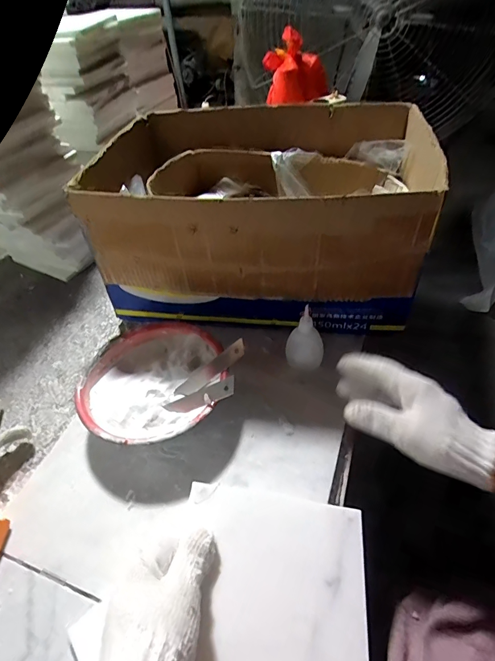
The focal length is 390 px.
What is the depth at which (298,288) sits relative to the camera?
471 mm

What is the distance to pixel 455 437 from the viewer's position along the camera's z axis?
32.6 cm

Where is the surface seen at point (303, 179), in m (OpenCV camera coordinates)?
(0.090, -0.241, 0.618)

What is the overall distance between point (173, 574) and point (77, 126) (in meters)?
0.691

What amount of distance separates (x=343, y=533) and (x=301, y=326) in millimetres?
215

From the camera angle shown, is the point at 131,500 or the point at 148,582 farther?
the point at 131,500

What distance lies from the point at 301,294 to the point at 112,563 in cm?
34.4

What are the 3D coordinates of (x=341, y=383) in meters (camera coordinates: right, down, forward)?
(0.102, 0.058, 0.419)

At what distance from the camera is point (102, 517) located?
0.383 meters

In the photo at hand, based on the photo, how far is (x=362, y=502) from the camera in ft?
3.770

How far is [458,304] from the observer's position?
5.025 feet

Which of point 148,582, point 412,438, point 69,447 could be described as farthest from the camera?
point 69,447

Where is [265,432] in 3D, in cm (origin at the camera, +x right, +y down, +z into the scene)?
(2.0, 11.5, 43.4)

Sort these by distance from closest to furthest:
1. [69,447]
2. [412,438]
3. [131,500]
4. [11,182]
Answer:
[412,438] → [131,500] → [69,447] → [11,182]

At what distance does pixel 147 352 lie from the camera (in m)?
0.488

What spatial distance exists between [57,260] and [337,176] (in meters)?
0.489

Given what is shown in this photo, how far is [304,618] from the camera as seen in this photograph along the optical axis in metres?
0.294

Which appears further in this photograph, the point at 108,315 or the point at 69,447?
the point at 108,315

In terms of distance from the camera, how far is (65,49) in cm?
59.1

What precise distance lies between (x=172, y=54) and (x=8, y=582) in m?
1.257

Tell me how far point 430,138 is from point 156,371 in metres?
0.430

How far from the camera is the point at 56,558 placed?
0.359 meters
